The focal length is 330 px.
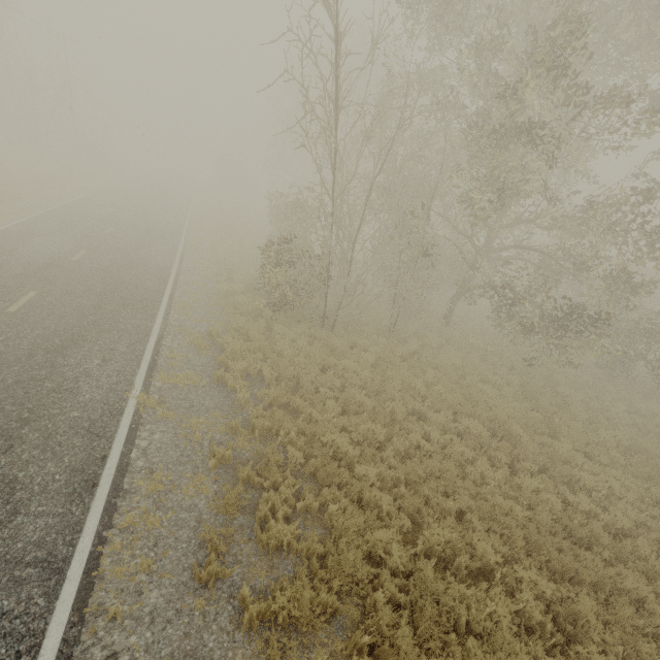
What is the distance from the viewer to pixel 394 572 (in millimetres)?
5773

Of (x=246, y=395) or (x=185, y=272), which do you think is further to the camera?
(x=185, y=272)

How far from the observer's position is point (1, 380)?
6.91 m

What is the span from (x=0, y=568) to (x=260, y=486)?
3.62m

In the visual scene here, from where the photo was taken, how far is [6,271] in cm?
1111

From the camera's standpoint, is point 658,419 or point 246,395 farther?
point 658,419

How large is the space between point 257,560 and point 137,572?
1.69m

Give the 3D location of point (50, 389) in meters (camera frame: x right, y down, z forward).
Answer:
(-5.97, 1.26, 7.04)

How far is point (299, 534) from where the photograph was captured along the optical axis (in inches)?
224

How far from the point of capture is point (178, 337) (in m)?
10.5

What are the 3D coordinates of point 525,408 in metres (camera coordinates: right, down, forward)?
(6.56, 2.65, 11.08)

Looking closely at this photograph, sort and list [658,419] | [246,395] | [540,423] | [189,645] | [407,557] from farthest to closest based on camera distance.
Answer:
[658,419], [540,423], [246,395], [407,557], [189,645]

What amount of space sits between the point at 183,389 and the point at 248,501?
3618 millimetres

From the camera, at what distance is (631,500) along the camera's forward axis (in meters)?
8.53

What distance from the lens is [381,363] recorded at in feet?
38.7

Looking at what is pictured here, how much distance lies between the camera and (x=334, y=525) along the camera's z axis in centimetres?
591

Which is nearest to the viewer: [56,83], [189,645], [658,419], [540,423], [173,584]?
[189,645]

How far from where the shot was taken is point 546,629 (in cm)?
536

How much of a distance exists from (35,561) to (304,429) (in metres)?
4.98

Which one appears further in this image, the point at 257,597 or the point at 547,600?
the point at 547,600

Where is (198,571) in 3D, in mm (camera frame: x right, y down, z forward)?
(-1871, 3441, 4695)

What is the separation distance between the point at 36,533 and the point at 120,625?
5.89 ft

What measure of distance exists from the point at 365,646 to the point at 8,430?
272 inches
